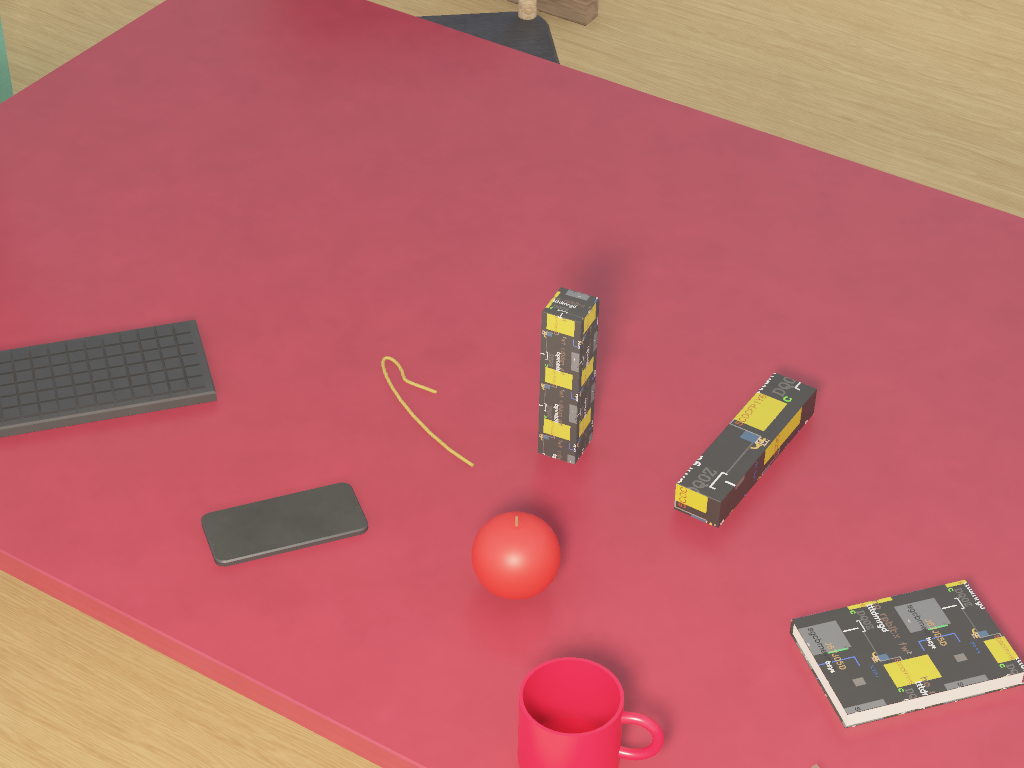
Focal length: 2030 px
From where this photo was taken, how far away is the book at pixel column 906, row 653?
Estimated at 183cm.
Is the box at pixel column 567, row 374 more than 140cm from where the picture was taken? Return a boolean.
True
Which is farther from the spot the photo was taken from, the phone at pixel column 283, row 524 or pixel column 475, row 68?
That would be pixel column 475, row 68.
